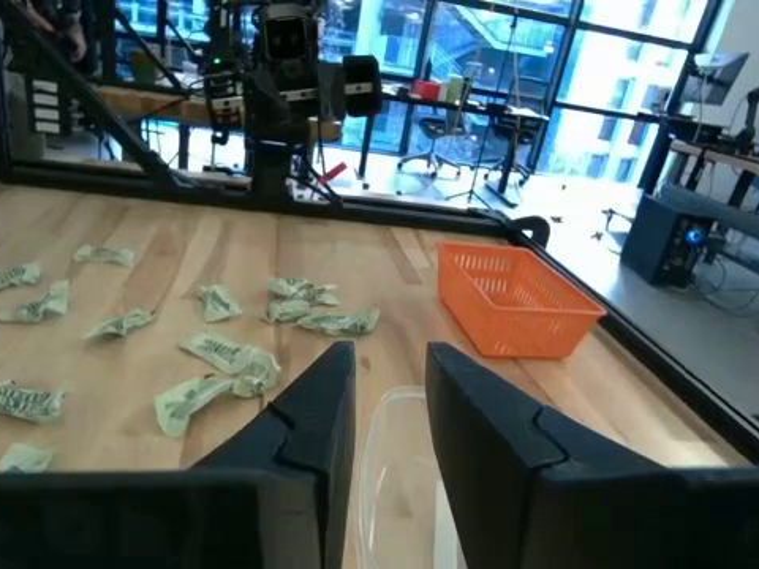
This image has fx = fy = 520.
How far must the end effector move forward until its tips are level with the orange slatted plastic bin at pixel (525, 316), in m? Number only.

0.299

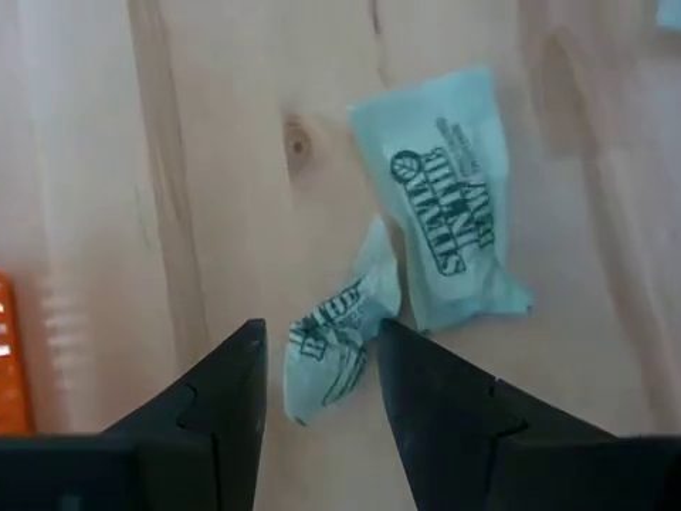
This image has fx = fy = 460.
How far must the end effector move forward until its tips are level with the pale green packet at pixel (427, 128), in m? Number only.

0.023

